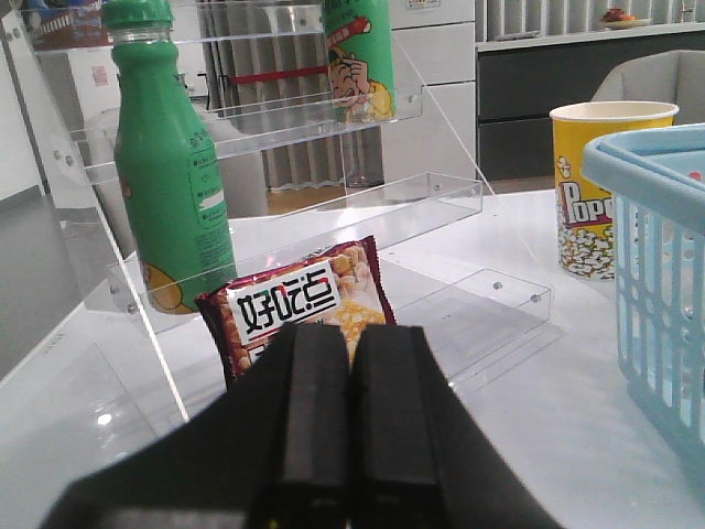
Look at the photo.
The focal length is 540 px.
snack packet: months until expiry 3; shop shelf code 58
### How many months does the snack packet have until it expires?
It has 3 months until it expires.

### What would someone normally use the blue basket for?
It is normally used for holding or carrying things.

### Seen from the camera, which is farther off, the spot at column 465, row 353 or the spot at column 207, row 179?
the spot at column 465, row 353

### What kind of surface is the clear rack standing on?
It is standing on a smooth white tabletop.

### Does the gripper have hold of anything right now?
It doesn't appear to be holding anything, though its dark fingers are right in front of the snack packet.

